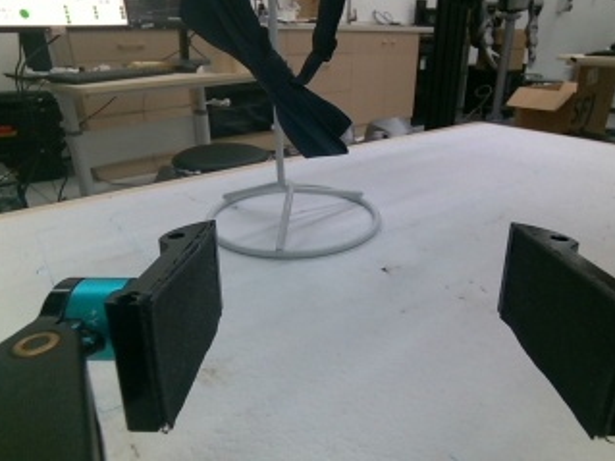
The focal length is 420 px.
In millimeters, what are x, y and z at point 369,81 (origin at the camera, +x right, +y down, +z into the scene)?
(487, -1167, 3271)

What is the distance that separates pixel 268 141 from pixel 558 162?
97.80 inches

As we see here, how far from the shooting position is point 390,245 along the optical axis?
29.3 centimetres

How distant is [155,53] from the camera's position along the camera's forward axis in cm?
231.2

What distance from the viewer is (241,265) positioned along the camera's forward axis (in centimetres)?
27.1

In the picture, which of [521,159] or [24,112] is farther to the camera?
[24,112]

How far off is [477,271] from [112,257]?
0.781 feet

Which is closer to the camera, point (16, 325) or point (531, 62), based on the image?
point (16, 325)

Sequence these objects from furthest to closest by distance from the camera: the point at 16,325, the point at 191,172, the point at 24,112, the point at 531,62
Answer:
1. the point at 531,62
2. the point at 24,112
3. the point at 191,172
4. the point at 16,325

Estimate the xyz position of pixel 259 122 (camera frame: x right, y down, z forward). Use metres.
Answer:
(-0.324, -0.732, 2.850)

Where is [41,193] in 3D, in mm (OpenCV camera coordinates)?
(-1425, -196, 2277)

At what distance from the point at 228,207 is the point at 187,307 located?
28.9cm

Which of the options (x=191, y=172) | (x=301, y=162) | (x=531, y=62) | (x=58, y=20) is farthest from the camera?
(x=531, y=62)

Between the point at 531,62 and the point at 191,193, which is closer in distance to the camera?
the point at 191,193

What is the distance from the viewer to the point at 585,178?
42.9 centimetres

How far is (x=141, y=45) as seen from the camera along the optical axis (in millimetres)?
2265

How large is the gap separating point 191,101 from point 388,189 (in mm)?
1777

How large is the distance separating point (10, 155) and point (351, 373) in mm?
2721

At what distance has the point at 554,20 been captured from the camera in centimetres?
348.8

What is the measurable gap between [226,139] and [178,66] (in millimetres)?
1080

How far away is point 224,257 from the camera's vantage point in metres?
0.282

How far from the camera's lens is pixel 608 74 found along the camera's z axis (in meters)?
2.091

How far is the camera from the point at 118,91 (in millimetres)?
1285
